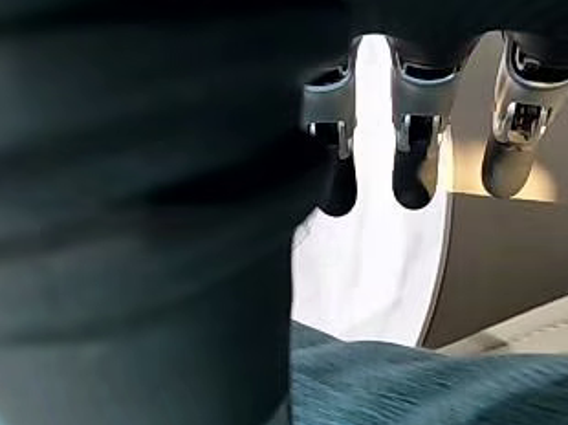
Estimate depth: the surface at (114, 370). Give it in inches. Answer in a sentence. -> Looking through the camera, the surface at (114, 370) is about 2.2 inches away.
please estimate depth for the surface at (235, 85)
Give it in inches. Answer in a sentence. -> The depth of the surface at (235, 85) is 2.1 inches.
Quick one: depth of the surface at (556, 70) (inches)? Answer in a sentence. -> The surface at (556, 70) lies at roughly 4.9 inches from the camera.
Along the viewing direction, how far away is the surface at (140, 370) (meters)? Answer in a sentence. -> Measured from the camera, the surface at (140, 370) is 0.057 meters away.
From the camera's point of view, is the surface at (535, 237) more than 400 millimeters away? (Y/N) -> Y
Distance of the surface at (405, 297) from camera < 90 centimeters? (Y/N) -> Y
